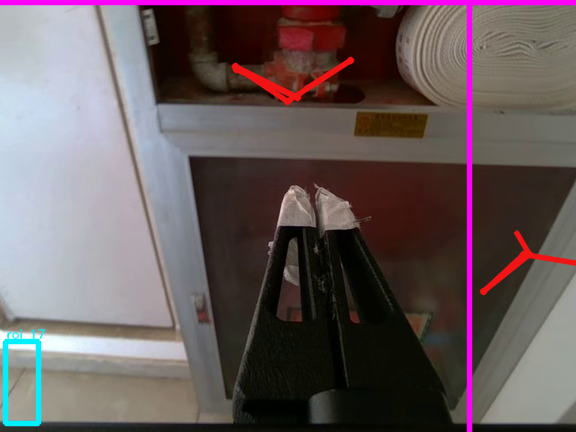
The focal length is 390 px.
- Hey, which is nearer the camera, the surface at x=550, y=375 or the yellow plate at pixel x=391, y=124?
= yellow plate at pixel x=391, y=124
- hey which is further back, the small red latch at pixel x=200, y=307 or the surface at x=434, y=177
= small red latch at pixel x=200, y=307
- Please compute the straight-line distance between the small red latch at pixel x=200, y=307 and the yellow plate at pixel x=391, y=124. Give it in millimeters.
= 490
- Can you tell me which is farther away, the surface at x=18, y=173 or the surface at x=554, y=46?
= surface at x=18, y=173
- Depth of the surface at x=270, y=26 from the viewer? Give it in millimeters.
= 604
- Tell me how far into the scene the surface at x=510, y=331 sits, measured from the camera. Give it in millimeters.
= 767
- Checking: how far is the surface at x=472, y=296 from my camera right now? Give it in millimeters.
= 719
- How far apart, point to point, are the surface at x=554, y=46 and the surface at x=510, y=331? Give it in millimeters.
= 526
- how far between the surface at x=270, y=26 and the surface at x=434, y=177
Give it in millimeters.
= 336
